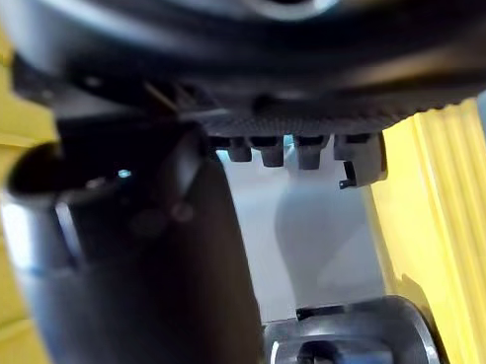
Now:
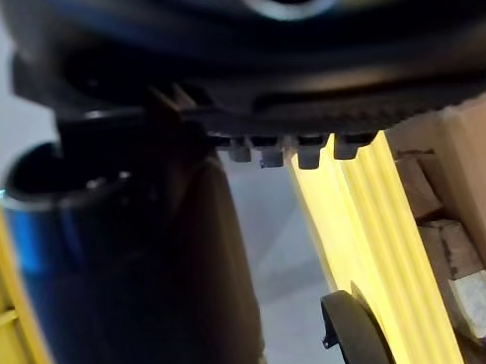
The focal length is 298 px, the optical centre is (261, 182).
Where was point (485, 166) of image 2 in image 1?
out of view
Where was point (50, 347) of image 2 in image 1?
on the gripper
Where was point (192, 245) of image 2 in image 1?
on the gripper
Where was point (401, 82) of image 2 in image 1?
on the gripper
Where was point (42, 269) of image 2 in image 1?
on the gripper
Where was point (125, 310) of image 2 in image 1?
on the gripper
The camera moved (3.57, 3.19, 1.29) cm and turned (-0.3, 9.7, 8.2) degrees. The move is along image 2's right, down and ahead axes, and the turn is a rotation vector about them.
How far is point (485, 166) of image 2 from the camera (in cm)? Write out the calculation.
Same point in image 1: out of view, so can't triangulate
Estimated depth ≈ 40.9 cm
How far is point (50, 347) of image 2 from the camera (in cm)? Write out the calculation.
Same point in image 1: it moves with the camera, so can't triangulate
Estimated depth ≈ 4.8 cm
